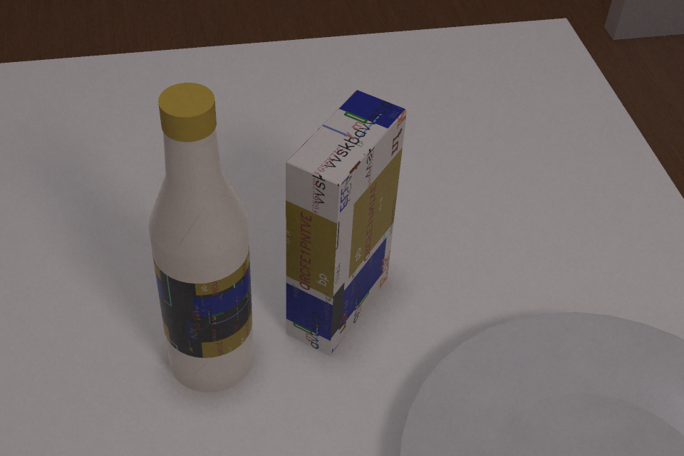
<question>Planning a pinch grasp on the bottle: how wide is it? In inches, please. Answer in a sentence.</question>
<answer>The bottle has a width of 2.3 inches.</answer>
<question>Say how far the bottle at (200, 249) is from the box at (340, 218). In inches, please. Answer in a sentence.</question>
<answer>distance from the bottle at (200, 249) to the box at (340, 218) is roughly 3.5 inches</answer>
